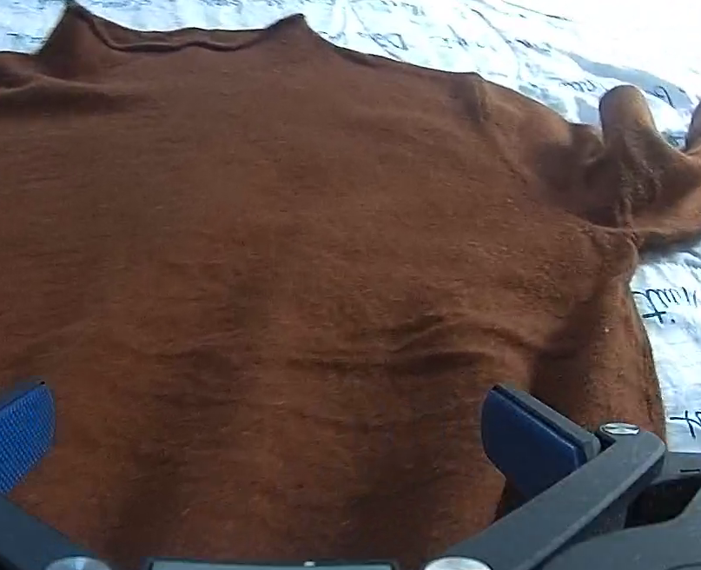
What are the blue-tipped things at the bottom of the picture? The fingers of a gripper
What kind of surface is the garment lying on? White fabric with dark script lettering
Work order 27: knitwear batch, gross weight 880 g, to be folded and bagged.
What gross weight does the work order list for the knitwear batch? 880 g
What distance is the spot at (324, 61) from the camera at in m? 0.39 m.
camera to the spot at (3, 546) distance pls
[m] 0.06 m.
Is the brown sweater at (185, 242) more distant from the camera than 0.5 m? No.
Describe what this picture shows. A brown knit garment, likely a sweater, is spread out on a white cloth with dark handwriting-style print, with a gripper's blue-tipped fingers in the foreground.
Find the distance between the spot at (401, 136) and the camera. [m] 0.34 m.
